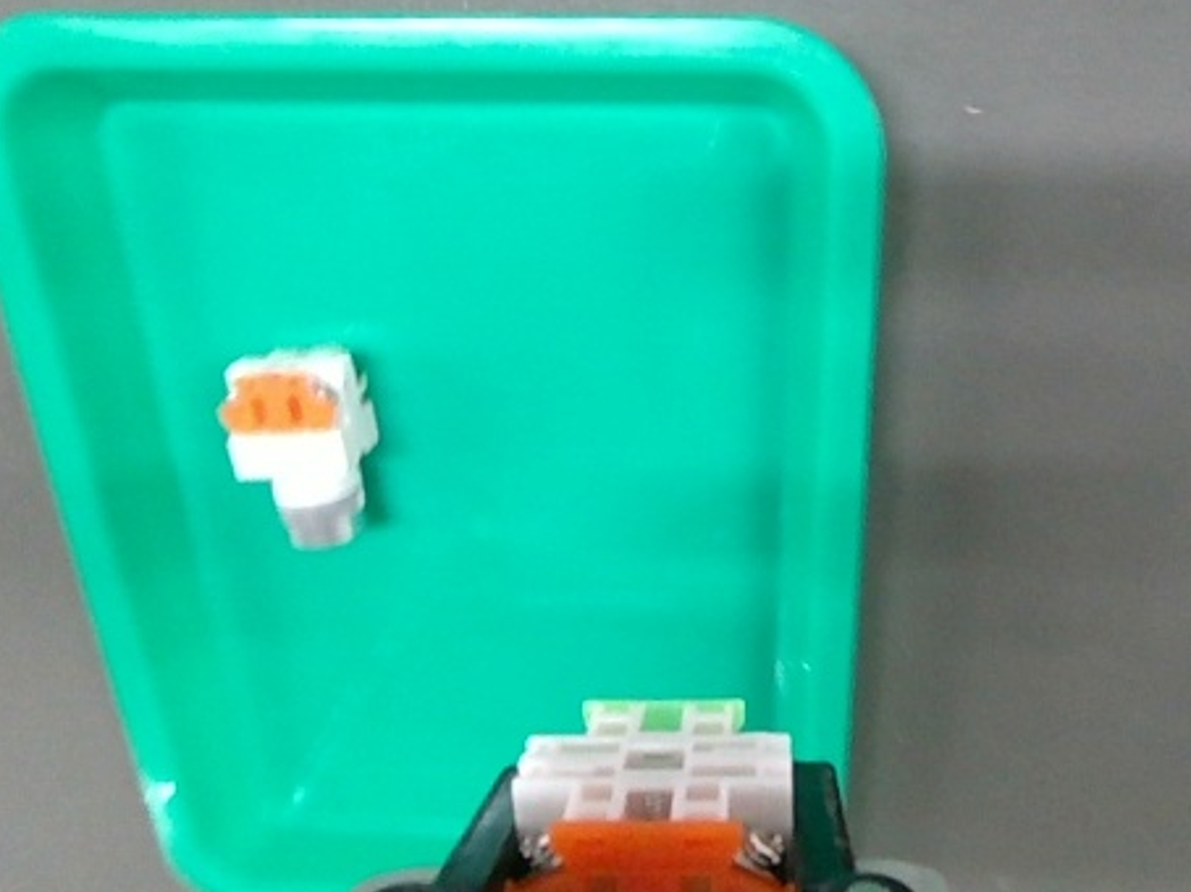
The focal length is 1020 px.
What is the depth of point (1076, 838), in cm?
40.4
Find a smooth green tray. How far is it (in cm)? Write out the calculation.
Position in the image: (581, 240)
Edges: (51, 464), (865, 468)
Span in the image = √((865 - 51)² + (468 - 464)²) = 814 px
True span ≈ 26.2 cm
Distance from the camera = focal length · true span / span in the image = 1020 · 26.2 / 814 = 32.8 cm
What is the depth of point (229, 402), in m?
0.32
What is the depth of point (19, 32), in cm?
27.5
